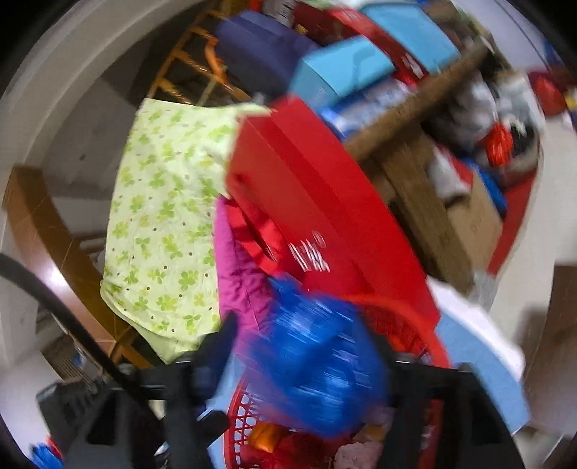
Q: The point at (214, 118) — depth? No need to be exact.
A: 66cm
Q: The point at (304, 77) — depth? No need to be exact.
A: 35cm
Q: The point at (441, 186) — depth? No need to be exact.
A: 47cm
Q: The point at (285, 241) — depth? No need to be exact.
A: 27cm
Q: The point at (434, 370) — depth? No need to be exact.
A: 7cm
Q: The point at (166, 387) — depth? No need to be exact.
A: 6cm
